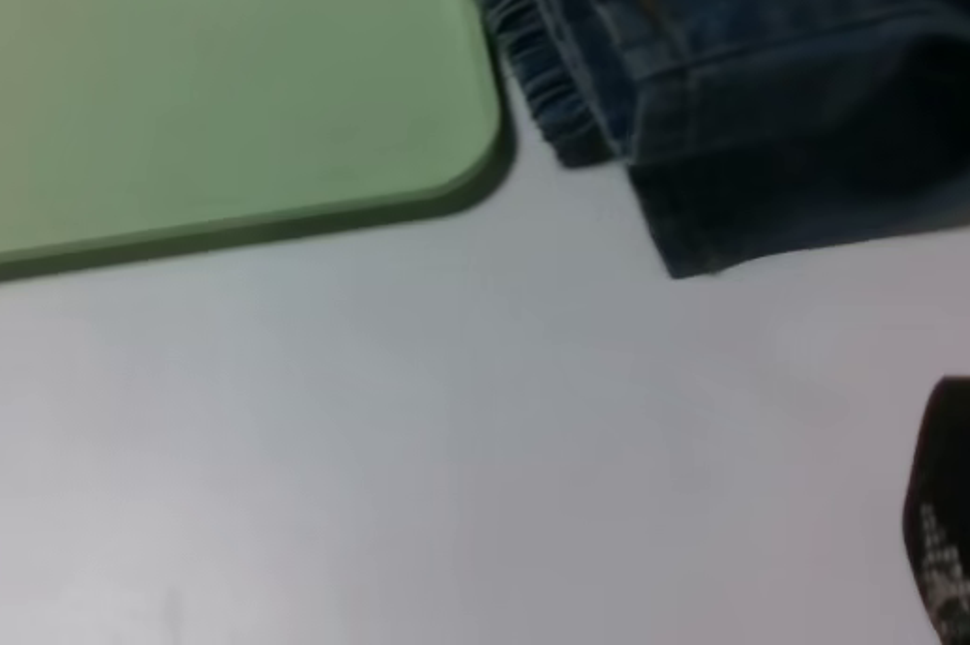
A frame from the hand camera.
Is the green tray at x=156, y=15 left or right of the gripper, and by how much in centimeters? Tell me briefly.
Roughly 8.3 cm to the left for the green tray.

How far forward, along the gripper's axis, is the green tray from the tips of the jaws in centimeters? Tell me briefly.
Still 27.9 cm.

